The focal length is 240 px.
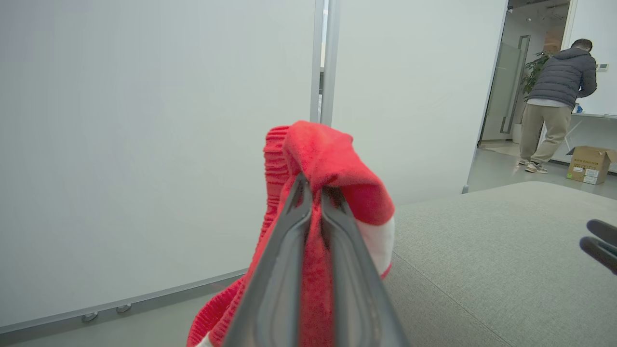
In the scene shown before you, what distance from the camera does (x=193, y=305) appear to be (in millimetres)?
730

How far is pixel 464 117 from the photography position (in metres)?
1.15

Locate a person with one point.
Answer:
(559, 96)

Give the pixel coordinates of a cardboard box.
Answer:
(591, 164)

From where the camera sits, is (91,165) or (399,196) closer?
(91,165)

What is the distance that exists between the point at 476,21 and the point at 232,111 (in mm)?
1139

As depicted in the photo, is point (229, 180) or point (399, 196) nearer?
point (229, 180)

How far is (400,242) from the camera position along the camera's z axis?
53.8cm

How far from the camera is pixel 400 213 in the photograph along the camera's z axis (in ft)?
2.13

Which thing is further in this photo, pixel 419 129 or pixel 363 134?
pixel 419 129

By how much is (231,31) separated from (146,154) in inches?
15.03

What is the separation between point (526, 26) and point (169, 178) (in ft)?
18.64

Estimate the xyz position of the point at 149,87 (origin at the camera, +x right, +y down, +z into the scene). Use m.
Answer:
(-0.381, -0.188, 0.552)

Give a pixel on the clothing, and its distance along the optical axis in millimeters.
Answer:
(333, 164), 82 millimeters

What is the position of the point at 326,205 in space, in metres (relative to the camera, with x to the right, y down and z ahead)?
(0.006, 0.013, 0.079)

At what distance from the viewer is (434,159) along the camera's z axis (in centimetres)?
111.9

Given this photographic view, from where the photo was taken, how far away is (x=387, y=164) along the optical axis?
0.99 meters

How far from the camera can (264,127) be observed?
2.309ft

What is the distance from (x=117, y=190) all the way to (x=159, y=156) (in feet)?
0.43

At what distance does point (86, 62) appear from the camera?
19.08 inches
